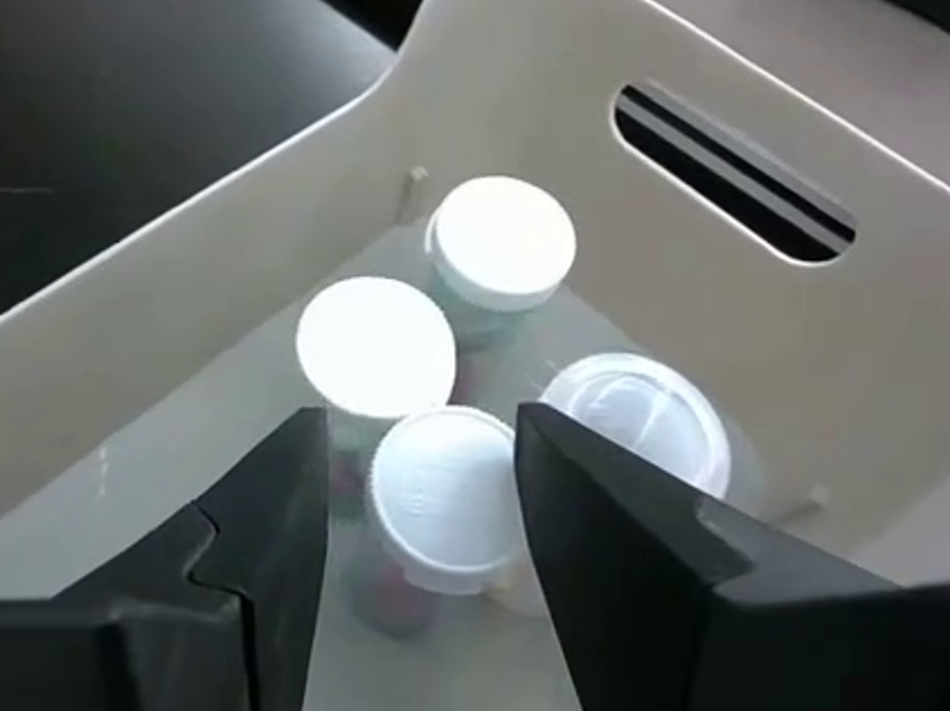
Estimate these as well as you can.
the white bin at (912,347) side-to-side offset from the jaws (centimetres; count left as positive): -9.3
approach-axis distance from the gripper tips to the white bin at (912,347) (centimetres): 3.2
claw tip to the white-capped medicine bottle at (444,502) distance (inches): 0.3
